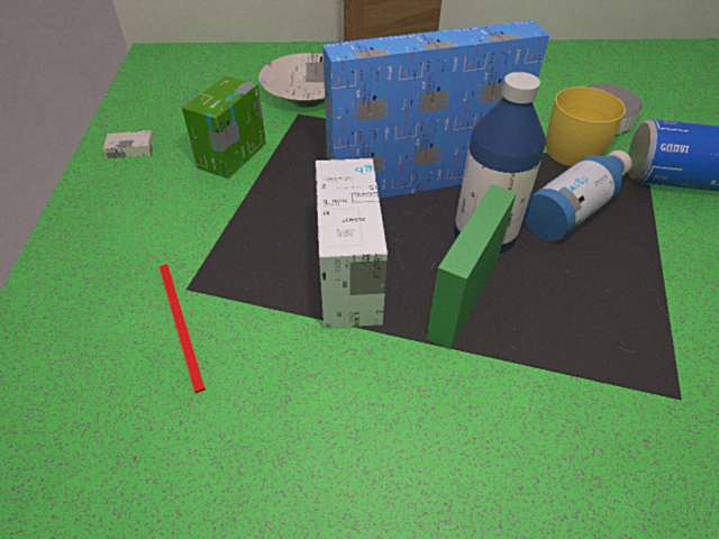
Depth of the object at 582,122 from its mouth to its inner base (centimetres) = 6.0
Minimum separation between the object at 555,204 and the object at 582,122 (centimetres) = 1.5
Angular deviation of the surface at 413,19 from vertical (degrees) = 0
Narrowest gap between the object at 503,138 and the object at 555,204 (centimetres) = 0.8
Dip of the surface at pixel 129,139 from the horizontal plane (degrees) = 0
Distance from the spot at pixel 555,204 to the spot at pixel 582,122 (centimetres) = 14.4
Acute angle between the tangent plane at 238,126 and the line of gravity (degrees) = 0
